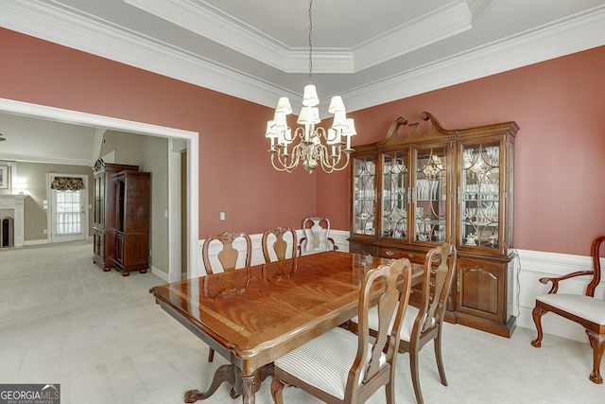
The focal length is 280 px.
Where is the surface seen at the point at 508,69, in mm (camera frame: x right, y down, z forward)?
(2196, -1413, 2984)

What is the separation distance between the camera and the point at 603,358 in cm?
239

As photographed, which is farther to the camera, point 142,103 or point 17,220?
point 17,220

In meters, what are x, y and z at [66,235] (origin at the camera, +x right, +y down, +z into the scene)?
(-7.62, 1.07, 9.03)

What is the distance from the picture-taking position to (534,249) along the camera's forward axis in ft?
9.46

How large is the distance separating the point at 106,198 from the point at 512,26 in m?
6.49

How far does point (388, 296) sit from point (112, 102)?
3.10m

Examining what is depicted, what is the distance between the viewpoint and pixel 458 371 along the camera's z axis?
2.19 metres

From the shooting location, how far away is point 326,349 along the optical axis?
62.5 inches

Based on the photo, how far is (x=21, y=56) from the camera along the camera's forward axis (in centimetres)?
237

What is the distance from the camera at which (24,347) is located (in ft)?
8.28

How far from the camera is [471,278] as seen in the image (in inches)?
115

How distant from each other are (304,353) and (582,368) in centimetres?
236

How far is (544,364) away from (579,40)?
2.92m

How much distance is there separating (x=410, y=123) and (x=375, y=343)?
10.0ft

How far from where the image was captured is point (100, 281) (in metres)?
4.64

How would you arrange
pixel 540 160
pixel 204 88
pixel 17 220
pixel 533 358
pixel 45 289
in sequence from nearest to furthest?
pixel 533 358 → pixel 540 160 → pixel 204 88 → pixel 45 289 → pixel 17 220

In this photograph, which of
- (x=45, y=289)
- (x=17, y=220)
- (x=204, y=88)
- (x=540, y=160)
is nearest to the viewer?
(x=540, y=160)

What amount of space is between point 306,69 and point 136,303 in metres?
3.74

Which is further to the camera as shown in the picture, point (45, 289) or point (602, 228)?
point (45, 289)

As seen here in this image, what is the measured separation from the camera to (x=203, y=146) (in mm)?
3463

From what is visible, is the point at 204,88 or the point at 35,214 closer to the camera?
the point at 204,88

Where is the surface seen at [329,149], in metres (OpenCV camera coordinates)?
(0.46, -0.89, 4.80)
